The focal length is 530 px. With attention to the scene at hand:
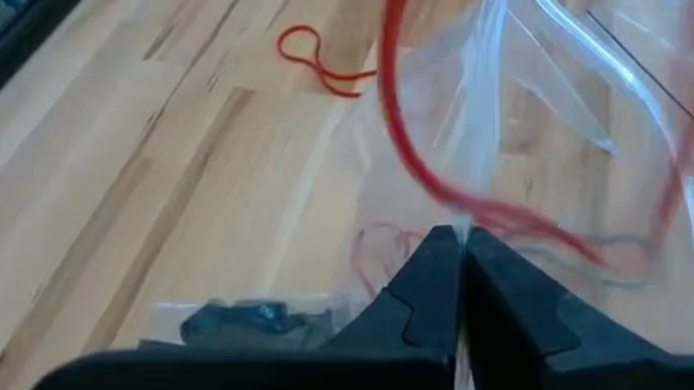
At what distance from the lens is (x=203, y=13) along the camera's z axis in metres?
0.43

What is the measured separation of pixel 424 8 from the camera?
1.274ft

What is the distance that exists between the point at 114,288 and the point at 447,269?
27.5cm

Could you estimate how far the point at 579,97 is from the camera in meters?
0.32

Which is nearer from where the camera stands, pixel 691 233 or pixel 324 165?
pixel 691 233

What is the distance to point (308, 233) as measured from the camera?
0.31 meters

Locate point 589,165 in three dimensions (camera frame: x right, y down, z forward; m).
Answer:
(0.141, -0.017, 0.290)

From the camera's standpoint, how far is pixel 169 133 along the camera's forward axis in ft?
1.21

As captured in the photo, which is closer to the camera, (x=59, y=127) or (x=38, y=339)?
(x=38, y=339)

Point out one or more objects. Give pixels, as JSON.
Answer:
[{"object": "clear bag", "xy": [646, 93]}]

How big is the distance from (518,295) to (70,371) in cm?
5.4

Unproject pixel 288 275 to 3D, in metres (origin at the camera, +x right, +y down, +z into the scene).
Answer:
(-0.031, 0.044, 0.295)

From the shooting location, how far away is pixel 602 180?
0.28 meters

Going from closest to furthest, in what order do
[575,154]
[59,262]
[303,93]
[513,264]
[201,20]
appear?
[513,264] → [575,154] → [59,262] → [303,93] → [201,20]

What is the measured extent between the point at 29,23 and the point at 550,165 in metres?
0.42

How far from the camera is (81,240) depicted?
13.16 inches

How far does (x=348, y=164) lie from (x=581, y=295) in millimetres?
154

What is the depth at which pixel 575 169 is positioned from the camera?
291mm
